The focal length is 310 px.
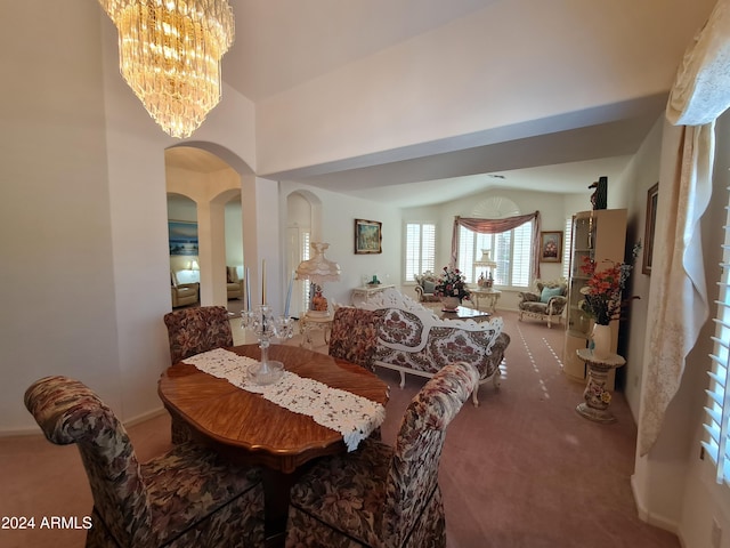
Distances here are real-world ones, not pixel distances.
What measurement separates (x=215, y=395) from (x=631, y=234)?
4.37 metres

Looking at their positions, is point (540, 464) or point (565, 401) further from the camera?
point (565, 401)

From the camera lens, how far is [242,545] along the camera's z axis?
1396 mm

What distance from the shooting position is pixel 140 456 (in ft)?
7.30

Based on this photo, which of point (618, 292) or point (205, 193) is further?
point (205, 193)

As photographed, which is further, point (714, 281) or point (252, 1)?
point (252, 1)

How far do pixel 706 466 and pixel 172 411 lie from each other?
8.54ft

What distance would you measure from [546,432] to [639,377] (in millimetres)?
1010

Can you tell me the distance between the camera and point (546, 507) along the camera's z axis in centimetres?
183

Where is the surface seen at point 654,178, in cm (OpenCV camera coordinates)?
(249, -82, 265)

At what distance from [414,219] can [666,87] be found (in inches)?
275

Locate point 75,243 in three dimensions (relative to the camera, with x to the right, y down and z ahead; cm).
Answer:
(-229, -24, 243)

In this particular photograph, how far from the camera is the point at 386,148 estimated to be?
2.58 meters

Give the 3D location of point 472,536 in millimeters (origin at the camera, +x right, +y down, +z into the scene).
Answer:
(576, 1399, 1642)

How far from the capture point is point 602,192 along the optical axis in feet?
12.2

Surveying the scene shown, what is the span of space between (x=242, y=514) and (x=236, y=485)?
0.14 meters

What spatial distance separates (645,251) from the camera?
2734 millimetres

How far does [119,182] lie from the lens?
2543 mm

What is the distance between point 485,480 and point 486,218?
22.9 ft

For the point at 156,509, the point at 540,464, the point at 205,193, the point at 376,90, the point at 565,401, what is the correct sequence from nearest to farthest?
the point at 156,509 → the point at 540,464 → the point at 376,90 → the point at 565,401 → the point at 205,193

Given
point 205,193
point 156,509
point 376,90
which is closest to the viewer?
point 156,509

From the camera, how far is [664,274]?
1556 mm

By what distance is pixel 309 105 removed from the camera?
307 cm
